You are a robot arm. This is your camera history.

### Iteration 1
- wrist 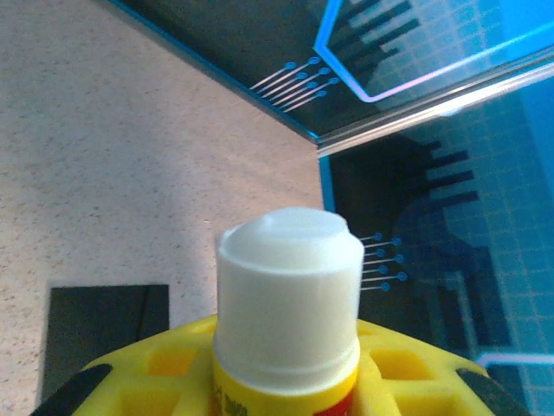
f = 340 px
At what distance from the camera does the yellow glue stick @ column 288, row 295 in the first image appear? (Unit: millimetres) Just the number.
42
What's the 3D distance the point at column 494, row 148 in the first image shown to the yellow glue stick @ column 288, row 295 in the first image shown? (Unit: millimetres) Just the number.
744

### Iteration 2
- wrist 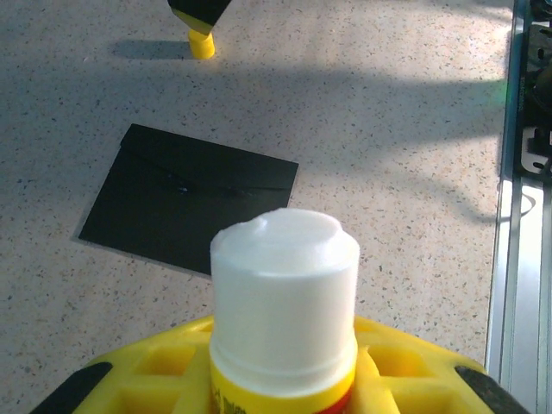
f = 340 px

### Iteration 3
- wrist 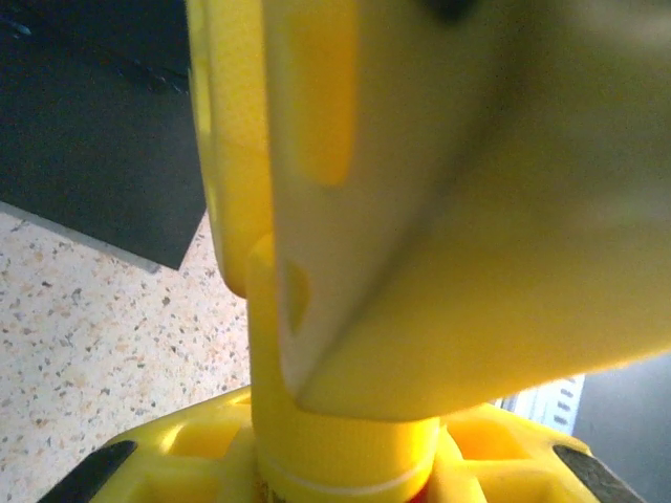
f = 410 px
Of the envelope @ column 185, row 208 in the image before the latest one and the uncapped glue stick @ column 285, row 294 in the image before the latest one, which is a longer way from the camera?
envelope
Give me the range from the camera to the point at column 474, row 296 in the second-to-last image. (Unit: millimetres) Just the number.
290
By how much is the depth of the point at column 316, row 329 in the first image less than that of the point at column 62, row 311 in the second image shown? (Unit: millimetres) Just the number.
237
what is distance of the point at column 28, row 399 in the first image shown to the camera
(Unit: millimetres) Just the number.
271
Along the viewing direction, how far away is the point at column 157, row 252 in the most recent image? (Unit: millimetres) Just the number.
191
